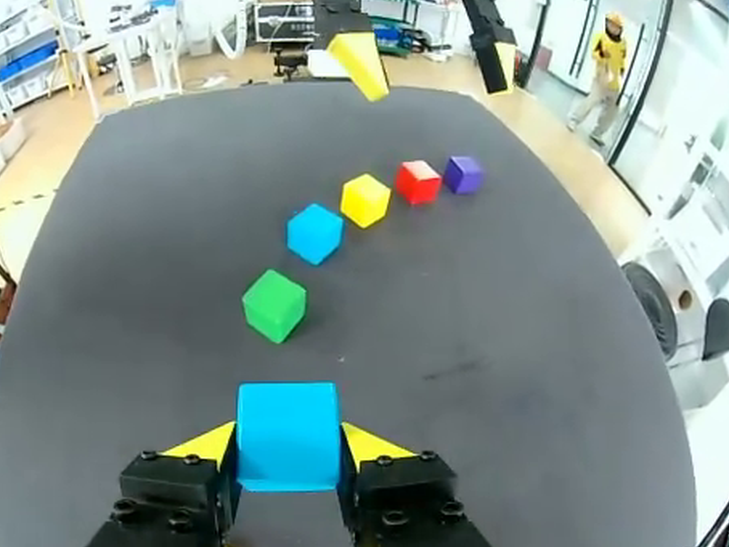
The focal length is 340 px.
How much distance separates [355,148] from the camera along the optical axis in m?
0.382

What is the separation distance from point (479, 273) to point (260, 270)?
18.6 centimetres

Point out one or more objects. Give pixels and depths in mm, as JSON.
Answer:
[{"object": "blue cube", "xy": [289, 435], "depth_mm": 85}]

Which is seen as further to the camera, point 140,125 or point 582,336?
point 140,125

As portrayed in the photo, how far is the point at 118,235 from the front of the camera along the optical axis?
9.79 inches

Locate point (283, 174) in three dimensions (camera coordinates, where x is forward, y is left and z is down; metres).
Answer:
(0.330, 0.080, -0.103)

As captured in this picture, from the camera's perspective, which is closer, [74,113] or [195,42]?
[74,113]

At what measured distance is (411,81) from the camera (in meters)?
2.765

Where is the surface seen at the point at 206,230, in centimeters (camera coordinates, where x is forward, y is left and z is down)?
(26.7, 13.4, -3.9)

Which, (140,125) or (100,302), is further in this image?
(140,125)

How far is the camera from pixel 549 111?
3.244 metres

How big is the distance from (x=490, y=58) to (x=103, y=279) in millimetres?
335

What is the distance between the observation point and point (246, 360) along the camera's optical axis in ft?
0.673

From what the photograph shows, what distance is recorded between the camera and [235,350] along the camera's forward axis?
0.207 meters

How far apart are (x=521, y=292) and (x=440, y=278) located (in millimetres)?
82

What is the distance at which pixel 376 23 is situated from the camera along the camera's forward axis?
123.69 inches

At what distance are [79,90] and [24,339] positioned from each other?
398.2 centimetres

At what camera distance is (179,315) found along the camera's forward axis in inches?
8.44
